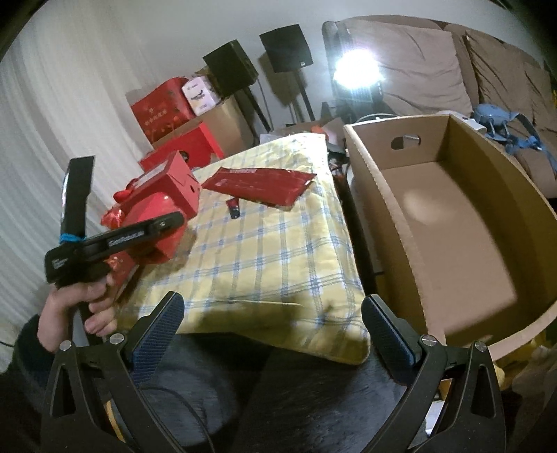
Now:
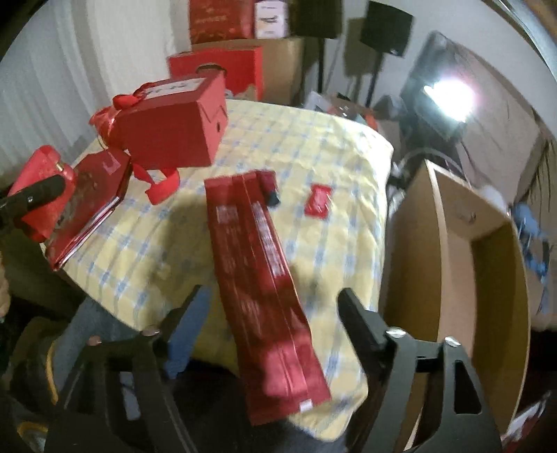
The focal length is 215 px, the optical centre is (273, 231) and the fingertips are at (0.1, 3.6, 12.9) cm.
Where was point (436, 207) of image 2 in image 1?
[362, 155]
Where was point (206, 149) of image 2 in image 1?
[188, 204]
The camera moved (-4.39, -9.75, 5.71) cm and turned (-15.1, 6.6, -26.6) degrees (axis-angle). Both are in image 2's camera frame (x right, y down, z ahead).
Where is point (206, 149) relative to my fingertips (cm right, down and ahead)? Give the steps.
Same point in image 1: (188, 204)
Lens distortion: small
Without the rotation = (188, 204) rotated by (15.1, -6.6, 26.6) degrees = (188, 93)
Shift in y = 93 - 149 = -56 px
Pixels from centre = 93 - 231 = -138 px
Depth = (focal length * move down - pixels from centre * move ahead) / shift = (215 * (-9.75) - (-138) * 5.71) / (-56) = (-2096.25 - (-787.98)) / (-56) = -1308.27 / (-56) = 23.4 cm
Right of the camera ~ -7.9 cm
Down from the camera ~ -9.7 cm
From the fingertips = (right, down, depth) - fingertips = (-7.9, -9.7, 23.4) - (0.1, 3.6, 12.9) = (-8.0, -13.3, 10.5) cm
Would closing now pinch that exact spot? no
